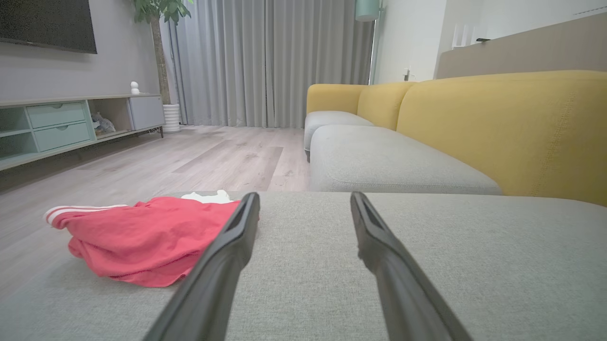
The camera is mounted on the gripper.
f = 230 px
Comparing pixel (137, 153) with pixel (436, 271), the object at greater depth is pixel (137, 153).
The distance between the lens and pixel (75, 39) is 70.9 inches.
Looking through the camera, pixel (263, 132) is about 128.3 inches away.
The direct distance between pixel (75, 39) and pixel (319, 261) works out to 109.2 inches.
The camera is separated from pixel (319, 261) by 11.0 inches.
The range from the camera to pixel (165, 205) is 13.5 inches.
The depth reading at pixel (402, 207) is 16.5 inches.
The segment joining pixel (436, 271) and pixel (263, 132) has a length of 125.1 inches.
